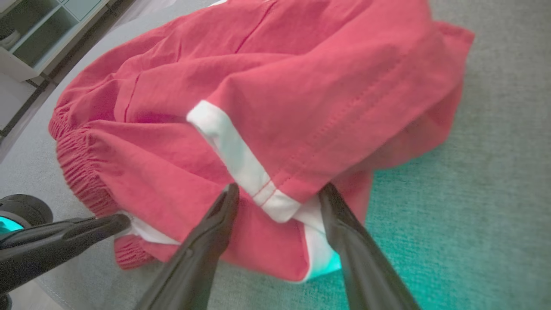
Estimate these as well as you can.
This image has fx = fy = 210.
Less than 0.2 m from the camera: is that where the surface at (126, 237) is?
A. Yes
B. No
A.

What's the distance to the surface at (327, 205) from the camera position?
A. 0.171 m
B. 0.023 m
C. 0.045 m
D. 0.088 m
D.

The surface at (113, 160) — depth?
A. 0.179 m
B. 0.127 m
B.

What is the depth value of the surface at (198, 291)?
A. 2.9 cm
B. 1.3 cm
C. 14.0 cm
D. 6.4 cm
D.

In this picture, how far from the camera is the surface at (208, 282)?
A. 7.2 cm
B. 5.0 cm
A.

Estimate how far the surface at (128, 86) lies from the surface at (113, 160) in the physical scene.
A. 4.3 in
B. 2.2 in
B.

